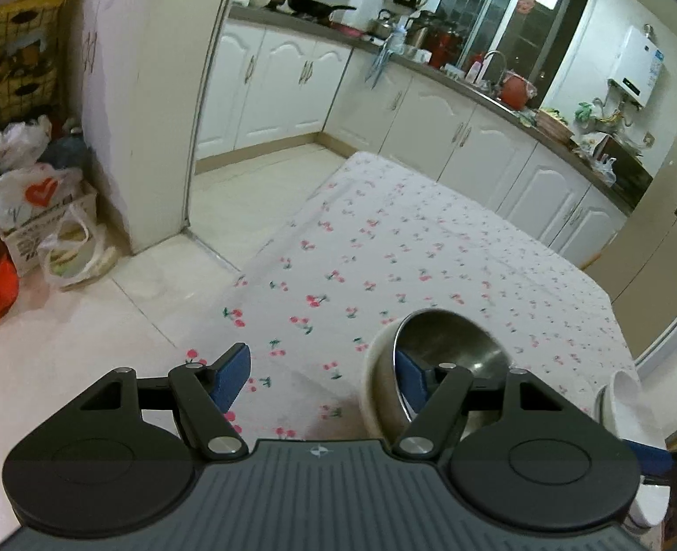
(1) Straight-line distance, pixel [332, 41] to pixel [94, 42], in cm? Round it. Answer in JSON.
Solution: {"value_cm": 119}
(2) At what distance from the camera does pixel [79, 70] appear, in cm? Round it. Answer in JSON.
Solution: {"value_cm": 47}
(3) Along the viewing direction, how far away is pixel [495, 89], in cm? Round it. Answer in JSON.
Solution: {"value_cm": 179}
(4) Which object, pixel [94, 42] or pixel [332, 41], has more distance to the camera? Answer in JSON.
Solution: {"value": "pixel [332, 41]"}
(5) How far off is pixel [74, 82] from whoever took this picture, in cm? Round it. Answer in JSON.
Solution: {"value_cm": 51}
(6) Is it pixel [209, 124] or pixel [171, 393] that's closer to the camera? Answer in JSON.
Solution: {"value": "pixel [171, 393]"}
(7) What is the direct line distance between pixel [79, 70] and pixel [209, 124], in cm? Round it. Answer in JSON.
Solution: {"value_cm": 60}
